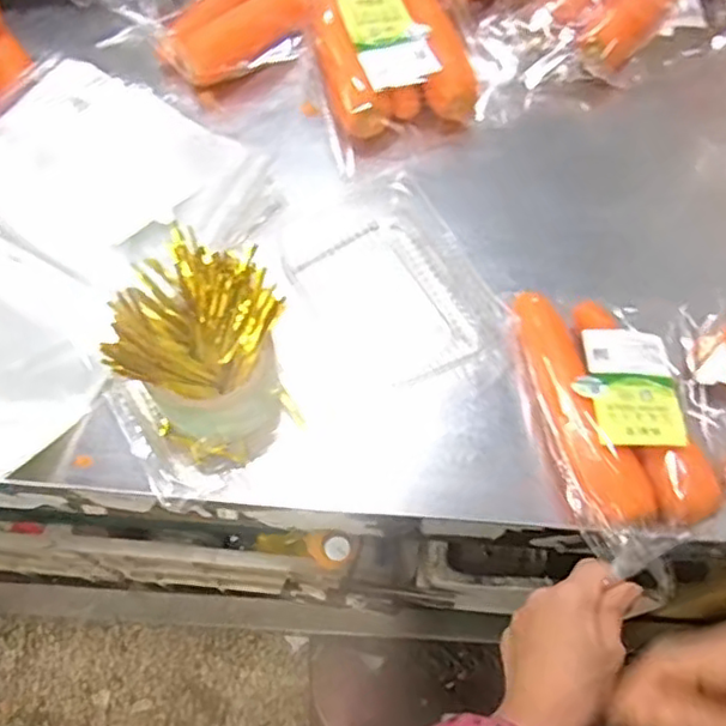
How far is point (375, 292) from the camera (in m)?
0.59
